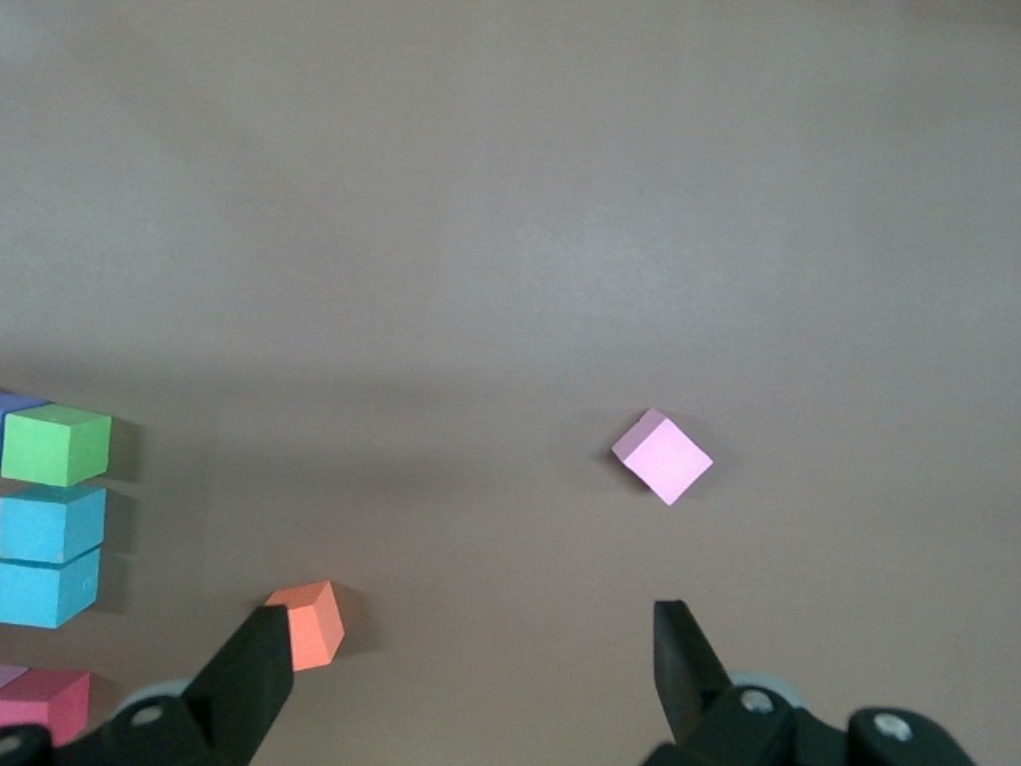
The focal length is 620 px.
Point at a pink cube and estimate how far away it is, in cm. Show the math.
Location: (664, 458)
Edge pixels: (632, 428), (691, 484)
Size in pixels = √((691 - 632)² + (484 - 428)²) = 81 px
Real size ≈ 7.6 cm
Distance from the camera = focal length × real size / size in pixels = 620 × 7.6 / 81 = 58.2 cm
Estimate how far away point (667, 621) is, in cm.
13.9
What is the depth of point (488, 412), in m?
0.624
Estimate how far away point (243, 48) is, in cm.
58.1
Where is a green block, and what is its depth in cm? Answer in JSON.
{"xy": [55, 442], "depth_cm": 55.8}
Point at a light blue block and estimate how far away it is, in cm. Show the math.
Location: (51, 525)
Edge pixels: (53, 487), (53, 562)
Size in pixels = 562 - 487 = 75 px
Real size ≈ 7.0 cm
Distance from the camera = focal length × real size / size in pixels = 620 × 7.0 / 75 = 57.9 cm
